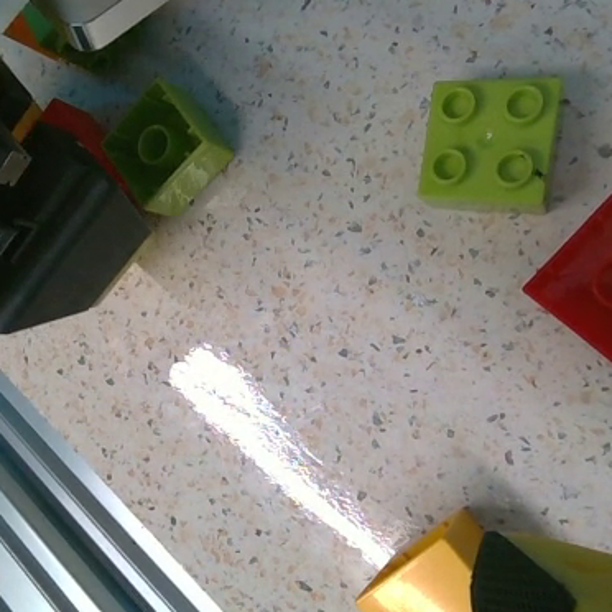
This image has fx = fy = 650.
the orange brick at (418, 601) sideways distance from gripper - Right by 1.9 inches.
distance from camera to the orange brick at (418, 601) - 6.4 inches.
the orange brick at (418, 601) vertical offset from gripper line, gripper frame - Down by 2.4 inches.
